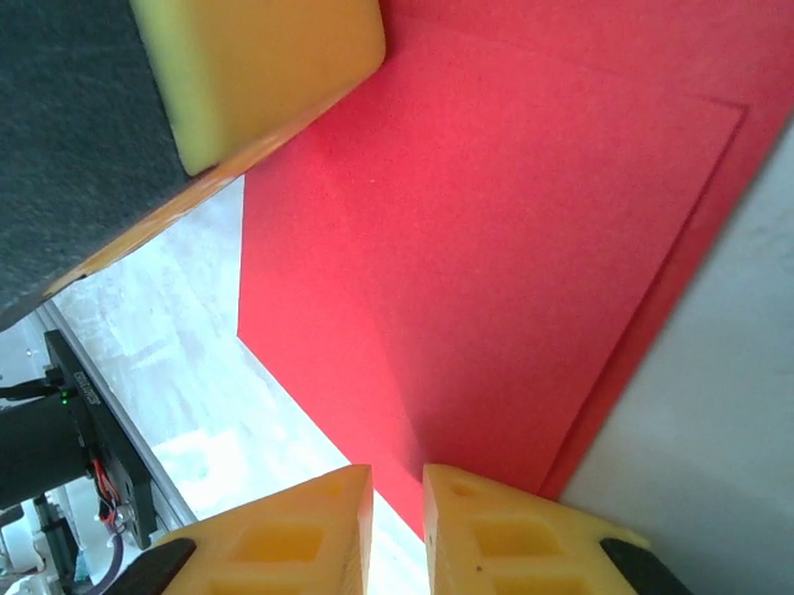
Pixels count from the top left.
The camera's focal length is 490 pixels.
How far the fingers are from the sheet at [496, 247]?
5.1 cm

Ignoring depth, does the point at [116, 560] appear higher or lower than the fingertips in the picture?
lower

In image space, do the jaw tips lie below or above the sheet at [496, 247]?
below

